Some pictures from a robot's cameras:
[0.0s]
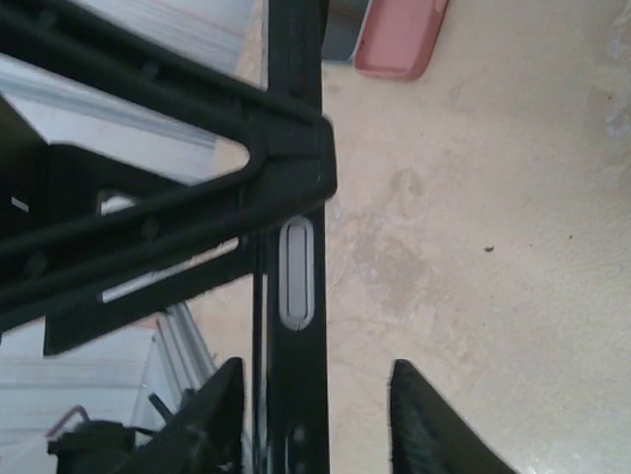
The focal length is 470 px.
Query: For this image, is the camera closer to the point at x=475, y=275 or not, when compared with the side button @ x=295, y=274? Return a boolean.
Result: false
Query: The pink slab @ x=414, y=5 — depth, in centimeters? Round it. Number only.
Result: 30
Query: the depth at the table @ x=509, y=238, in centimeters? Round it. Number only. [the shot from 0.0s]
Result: 22
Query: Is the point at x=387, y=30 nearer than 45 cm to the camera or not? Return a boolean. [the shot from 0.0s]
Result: true
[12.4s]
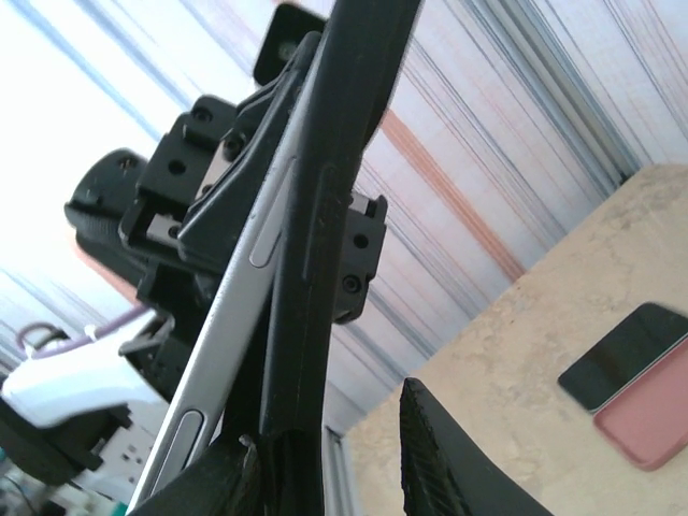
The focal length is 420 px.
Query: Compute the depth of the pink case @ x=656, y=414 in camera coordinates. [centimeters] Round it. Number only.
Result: 41
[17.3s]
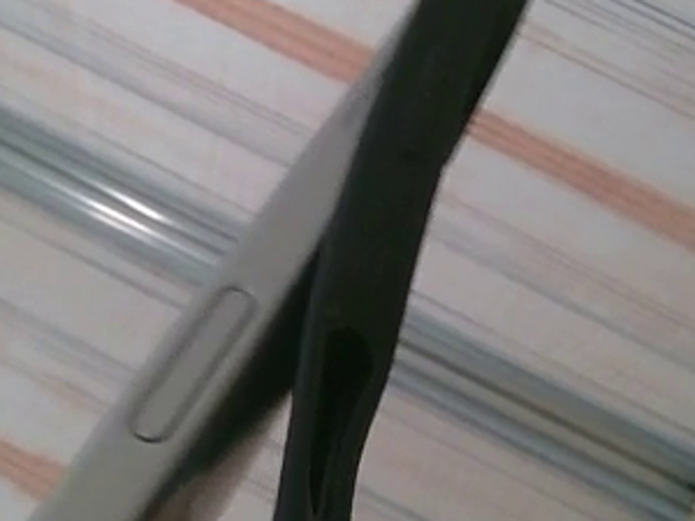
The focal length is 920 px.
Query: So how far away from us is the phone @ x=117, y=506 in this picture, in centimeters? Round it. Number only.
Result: 9
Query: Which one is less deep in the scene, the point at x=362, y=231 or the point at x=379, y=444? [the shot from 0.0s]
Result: point at x=379, y=444
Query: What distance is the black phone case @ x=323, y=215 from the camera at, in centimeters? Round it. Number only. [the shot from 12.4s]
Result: 6
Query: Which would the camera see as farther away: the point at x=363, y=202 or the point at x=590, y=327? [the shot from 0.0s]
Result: point at x=363, y=202
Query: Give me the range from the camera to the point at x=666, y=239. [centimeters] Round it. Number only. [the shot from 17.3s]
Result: 62
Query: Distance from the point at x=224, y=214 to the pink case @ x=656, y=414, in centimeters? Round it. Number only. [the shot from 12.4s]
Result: 47
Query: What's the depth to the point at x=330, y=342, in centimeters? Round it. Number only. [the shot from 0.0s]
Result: 32
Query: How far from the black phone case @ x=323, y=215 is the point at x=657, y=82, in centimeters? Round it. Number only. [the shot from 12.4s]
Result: 71
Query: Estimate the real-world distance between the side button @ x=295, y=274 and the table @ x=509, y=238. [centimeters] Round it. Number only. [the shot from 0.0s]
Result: 16
